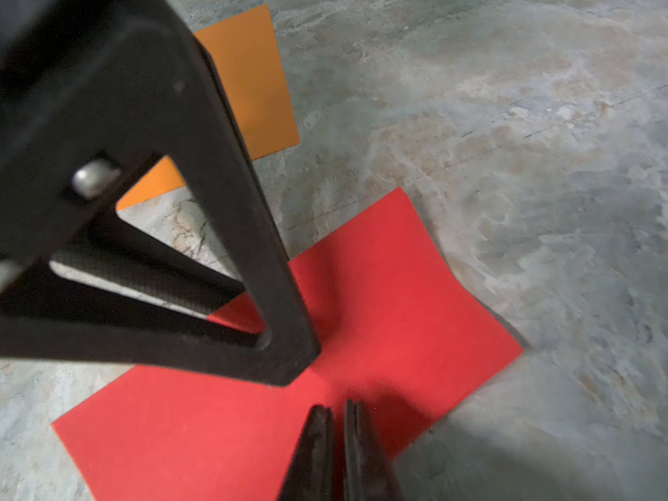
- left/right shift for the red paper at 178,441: Left by 46 millimetres.
